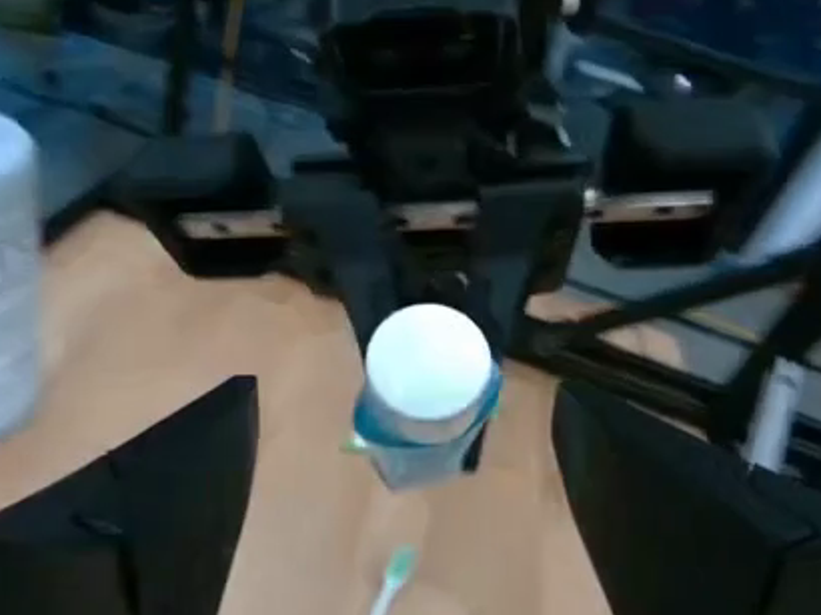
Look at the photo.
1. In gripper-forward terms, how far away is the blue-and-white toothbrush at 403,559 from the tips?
0.272 m
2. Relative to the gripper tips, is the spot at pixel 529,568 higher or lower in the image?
lower
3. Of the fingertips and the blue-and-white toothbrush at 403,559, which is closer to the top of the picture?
the fingertips
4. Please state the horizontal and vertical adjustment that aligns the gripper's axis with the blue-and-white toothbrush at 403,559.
right: 0.031 m and down: 0.281 m
